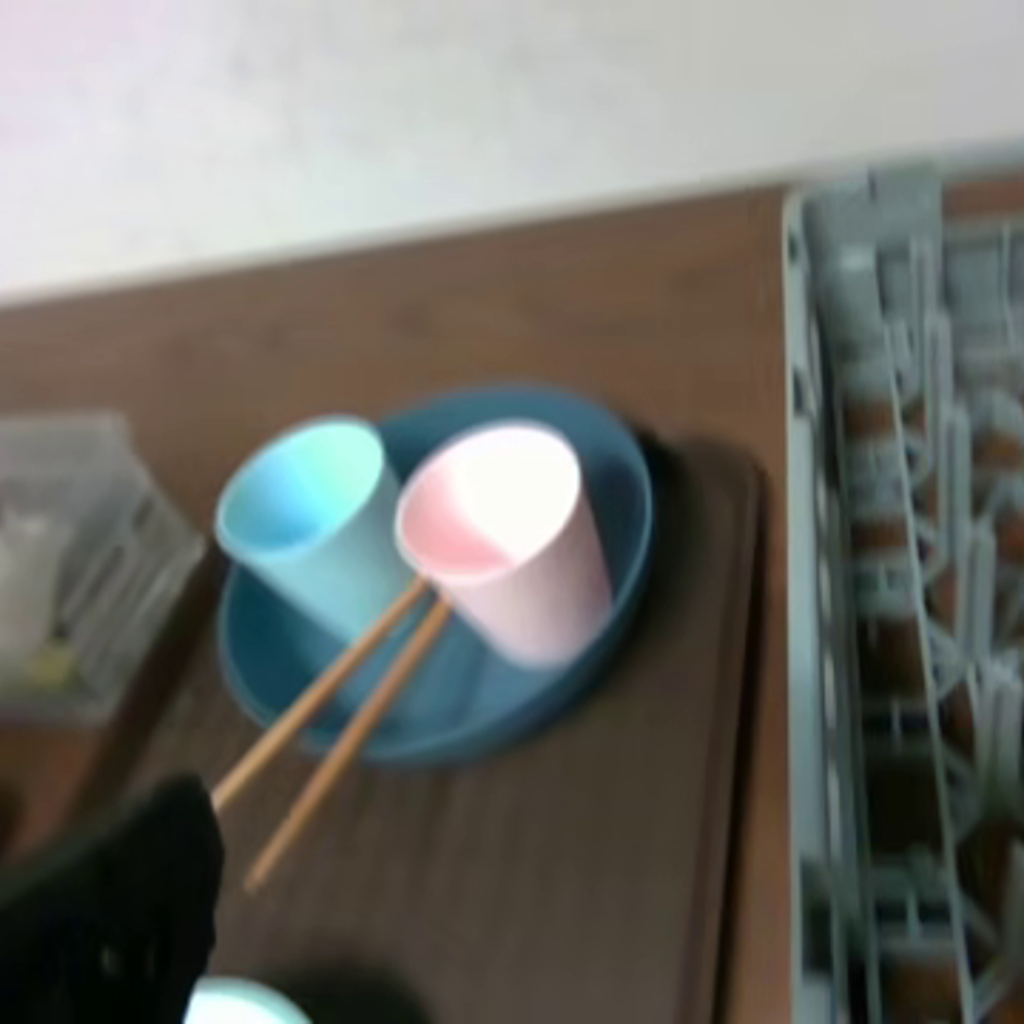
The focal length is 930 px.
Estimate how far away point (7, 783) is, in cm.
44.3
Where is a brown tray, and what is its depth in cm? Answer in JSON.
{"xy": [493, 891], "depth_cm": 34.8}
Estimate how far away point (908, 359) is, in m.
0.46
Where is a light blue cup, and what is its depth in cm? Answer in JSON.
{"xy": [308, 473], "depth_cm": 41.5}
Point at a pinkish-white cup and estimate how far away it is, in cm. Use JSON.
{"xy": [493, 516], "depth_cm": 39.6}
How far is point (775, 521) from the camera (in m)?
0.43
